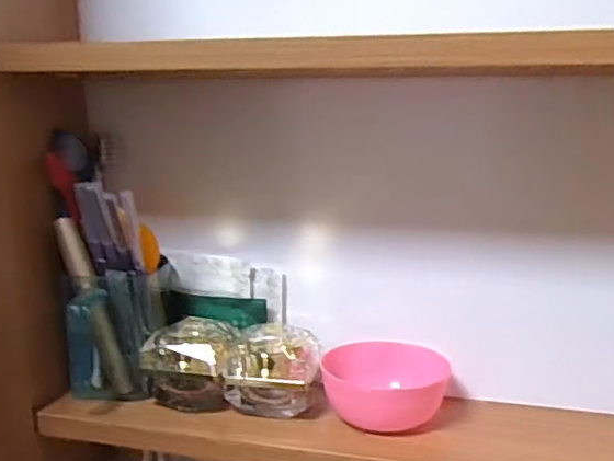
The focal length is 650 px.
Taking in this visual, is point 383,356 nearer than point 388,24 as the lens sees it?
Yes

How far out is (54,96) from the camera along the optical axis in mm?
464

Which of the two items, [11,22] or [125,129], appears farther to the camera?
[125,129]

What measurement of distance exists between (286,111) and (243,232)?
0.314 ft

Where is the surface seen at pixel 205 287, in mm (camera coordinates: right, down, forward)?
(-78, 46, 500)

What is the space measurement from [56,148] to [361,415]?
0.28m

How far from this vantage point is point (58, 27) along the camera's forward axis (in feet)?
1.58

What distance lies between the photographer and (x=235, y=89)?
0.47m

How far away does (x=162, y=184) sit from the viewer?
1.635ft

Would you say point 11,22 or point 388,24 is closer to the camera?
point 11,22

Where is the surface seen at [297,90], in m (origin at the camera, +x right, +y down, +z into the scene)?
(-0.006, -0.097, 0.469)

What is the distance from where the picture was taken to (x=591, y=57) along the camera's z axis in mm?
315

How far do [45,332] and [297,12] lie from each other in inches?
11.91

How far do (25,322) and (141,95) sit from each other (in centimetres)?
17.9

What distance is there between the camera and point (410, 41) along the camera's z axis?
0.34 metres

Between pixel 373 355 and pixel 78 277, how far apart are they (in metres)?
0.22

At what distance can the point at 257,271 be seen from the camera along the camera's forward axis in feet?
1.60

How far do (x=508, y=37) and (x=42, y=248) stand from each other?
0.33 metres

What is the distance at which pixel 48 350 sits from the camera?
46.4cm

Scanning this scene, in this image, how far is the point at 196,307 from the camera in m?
0.50

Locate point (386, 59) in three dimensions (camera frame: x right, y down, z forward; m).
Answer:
(0.041, -0.086, 0.340)
